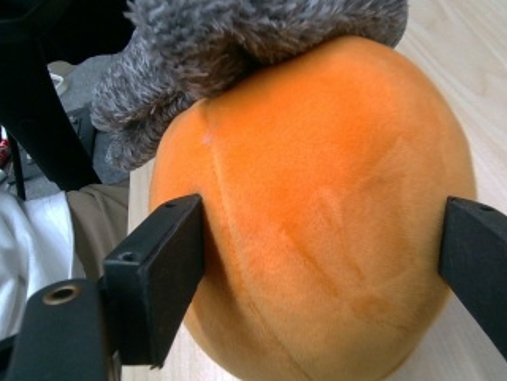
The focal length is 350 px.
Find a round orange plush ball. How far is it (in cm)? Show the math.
Location: (322, 156)
Edges: (205, 254), (473, 175)
Size in the image = √((473 − 205)² + (254 − 175)²) = 279 px
Actual size ≈ 7.8 cm
Distance = focal length × actual size ÷ size in the image = 350 × 7.8 ÷ 279 = 9.8 cm
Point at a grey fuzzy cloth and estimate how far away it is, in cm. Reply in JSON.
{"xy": [203, 42], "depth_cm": 10.1}
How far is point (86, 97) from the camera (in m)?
1.402
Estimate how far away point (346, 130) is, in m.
0.096
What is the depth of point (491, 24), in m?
0.256
